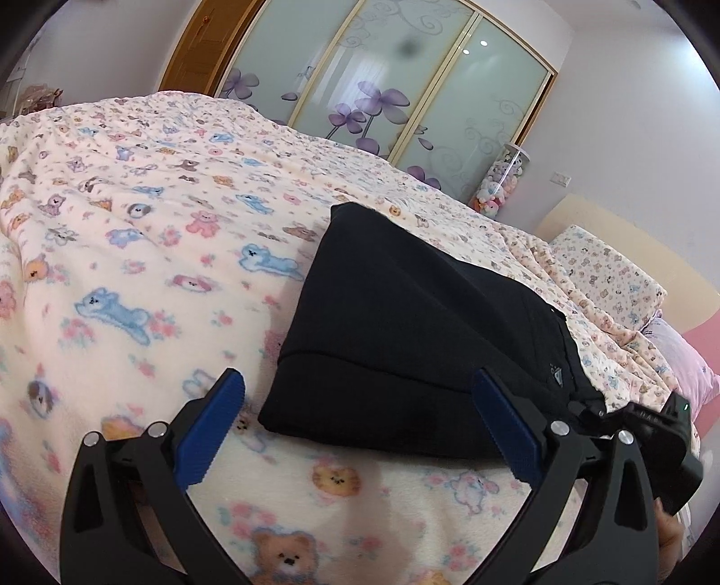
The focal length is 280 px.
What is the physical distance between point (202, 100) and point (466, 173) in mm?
2048

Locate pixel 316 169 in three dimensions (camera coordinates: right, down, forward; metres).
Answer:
(-0.099, -0.288, 0.591)

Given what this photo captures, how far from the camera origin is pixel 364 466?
0.113 metres

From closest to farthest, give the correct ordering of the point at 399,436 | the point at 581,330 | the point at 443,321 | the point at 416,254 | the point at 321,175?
1. the point at 399,436
2. the point at 443,321
3. the point at 416,254
4. the point at 321,175
5. the point at 581,330

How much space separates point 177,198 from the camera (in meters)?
0.220

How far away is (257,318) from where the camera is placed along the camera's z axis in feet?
0.531

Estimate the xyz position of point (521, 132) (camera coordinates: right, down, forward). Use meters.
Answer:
(1.424, -1.414, 1.819)

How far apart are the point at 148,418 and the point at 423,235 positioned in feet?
1.598

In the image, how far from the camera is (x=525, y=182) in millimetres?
1748

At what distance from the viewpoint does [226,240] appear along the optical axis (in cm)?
19.5

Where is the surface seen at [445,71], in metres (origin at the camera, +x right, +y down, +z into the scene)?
(0.675, -1.739, 1.569)

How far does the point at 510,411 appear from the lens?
0.078 metres

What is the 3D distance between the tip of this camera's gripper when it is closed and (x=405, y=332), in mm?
31

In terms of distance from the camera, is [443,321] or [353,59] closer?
[443,321]

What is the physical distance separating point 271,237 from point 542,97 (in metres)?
2.781

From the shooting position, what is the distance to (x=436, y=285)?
0.203 meters

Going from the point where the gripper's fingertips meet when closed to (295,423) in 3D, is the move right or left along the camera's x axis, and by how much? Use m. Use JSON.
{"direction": "left", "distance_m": 0.026}

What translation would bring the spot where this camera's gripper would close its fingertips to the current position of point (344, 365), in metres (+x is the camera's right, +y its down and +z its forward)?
(-0.006, -0.003, -0.011)

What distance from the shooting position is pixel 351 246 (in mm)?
192

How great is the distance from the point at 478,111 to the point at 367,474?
2.480m

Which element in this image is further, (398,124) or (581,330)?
(398,124)

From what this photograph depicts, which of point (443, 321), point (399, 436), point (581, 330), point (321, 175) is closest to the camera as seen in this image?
point (399, 436)

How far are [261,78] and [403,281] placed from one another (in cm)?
229.8

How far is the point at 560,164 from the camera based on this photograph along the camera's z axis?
142.7 cm

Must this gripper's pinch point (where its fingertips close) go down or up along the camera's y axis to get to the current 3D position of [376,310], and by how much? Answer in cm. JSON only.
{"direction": "up", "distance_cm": 2.6}

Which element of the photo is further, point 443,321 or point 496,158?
point 496,158

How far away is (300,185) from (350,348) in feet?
1.212
